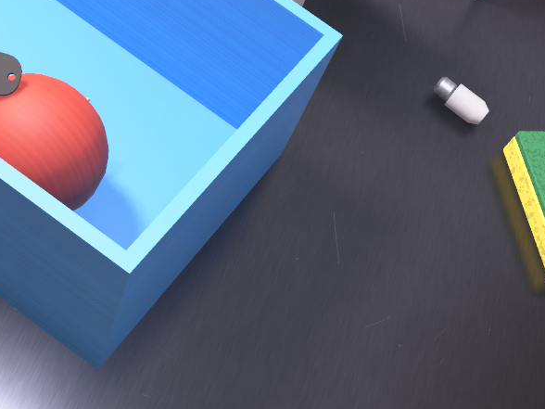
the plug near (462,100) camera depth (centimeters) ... 65.6
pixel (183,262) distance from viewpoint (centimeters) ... 51.8
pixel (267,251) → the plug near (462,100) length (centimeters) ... 20.2
